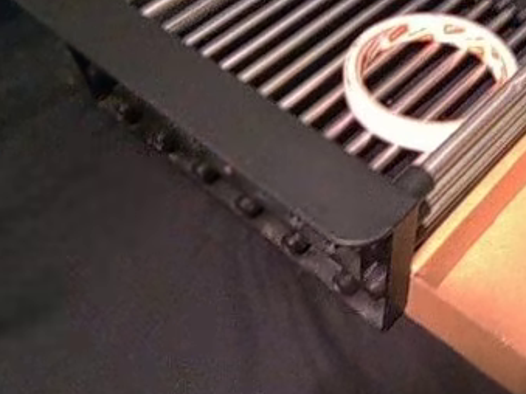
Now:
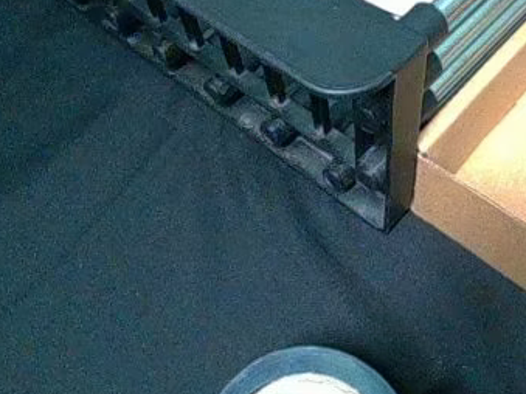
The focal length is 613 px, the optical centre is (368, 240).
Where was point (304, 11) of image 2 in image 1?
[326, 178]
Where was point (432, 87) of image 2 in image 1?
[423, 222]
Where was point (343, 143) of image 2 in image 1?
[350, 257]
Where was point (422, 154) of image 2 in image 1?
[414, 274]
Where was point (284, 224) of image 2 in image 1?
[300, 322]
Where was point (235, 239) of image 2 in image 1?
[259, 335]
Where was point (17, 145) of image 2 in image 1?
[77, 248]
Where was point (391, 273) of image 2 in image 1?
[388, 367]
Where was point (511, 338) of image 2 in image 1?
out of view
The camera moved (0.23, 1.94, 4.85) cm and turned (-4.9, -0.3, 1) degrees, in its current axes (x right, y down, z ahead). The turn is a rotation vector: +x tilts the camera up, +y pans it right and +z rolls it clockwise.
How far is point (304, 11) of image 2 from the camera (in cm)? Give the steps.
Same point in image 1: (326, 178)
Lens distortion: small
With the camera's turn undone = (326, 178) rotated by (4.9, 0.3, -1) degrees = (327, 125)
Shift in y = 125 - 11 = 114 px
Pixels from centre = 125 - 240 = -115 px
Depth = (focal length * move down - pixels from centre * move ahead) / shift = (613 * 1.94 - (-115) * 4.85) / 114 = (1189.22 - (-557.75)) / 114 = 1746.97 / 114 = 15.3 cm
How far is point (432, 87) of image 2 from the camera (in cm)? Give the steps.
Same point in image 1: (423, 222)
Lens distortion: small
With the camera's turn undone = (423, 222) rotated by (4.9, 0.3, -1) degrees = (426, 168)
Shift in y = 168 - 87 = 81 px
Pixels from centre = 168 - 240 = -72 px
Depth = (focal length * move down - pixels from centre * move ahead) / shift = (613 * 1.94 - (-72) * 4.85) / 81 = (1189.22 - (-349.2)) / 81 = 1538.42 / 81 = 19.0 cm
